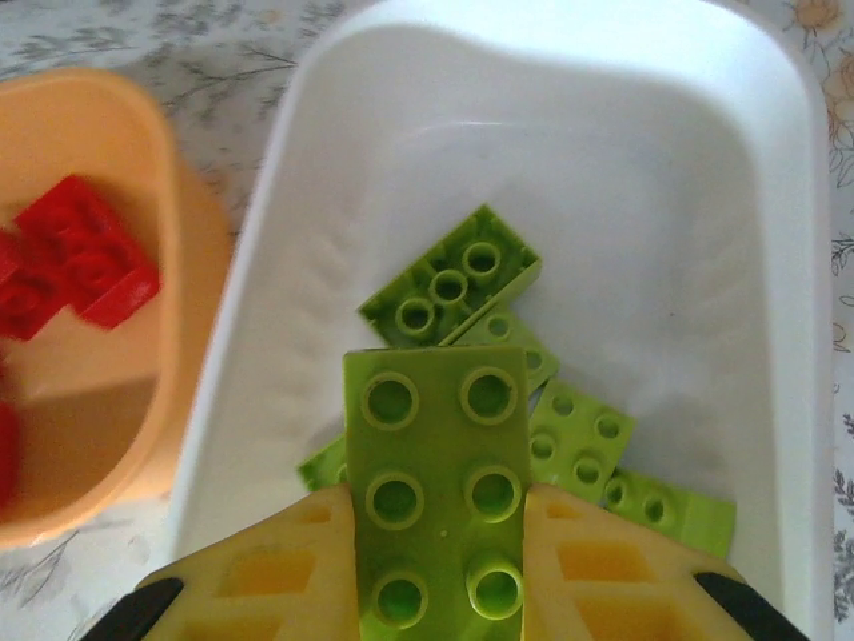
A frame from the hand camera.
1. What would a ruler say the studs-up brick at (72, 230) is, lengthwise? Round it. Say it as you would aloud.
seven centimetres
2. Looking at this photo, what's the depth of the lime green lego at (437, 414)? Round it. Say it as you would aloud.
nine centimetres
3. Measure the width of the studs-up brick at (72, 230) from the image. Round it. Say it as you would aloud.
three centimetres
